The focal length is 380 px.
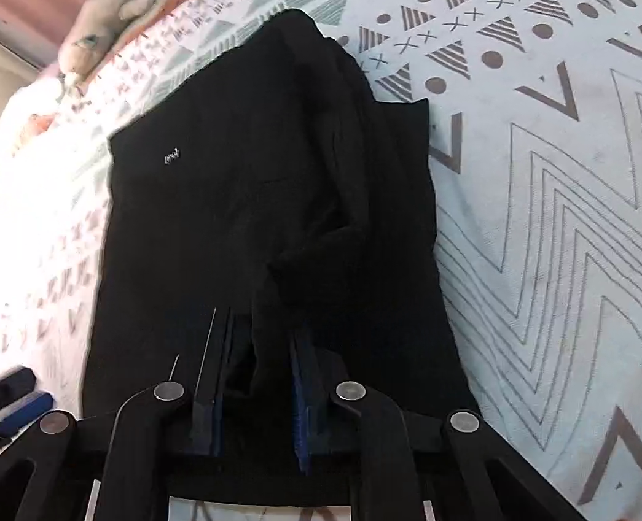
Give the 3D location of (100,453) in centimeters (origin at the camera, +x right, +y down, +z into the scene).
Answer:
(-4.3, 4.2, 6.3)

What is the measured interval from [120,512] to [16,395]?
0.231 meters

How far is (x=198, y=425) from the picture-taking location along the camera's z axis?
0.245ft

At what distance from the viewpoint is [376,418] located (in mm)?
78

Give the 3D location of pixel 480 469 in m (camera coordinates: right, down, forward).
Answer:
(0.034, 0.042, 0.064)

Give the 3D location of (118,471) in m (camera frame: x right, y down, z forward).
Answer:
(-0.034, 0.039, 0.054)

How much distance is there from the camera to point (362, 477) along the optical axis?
62 millimetres

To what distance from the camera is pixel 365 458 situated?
66mm

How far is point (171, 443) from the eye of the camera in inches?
2.74

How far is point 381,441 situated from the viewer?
0.071 metres

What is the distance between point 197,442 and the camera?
0.232 ft

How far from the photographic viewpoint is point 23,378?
0.651 feet

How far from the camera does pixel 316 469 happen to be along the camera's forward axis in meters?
0.074
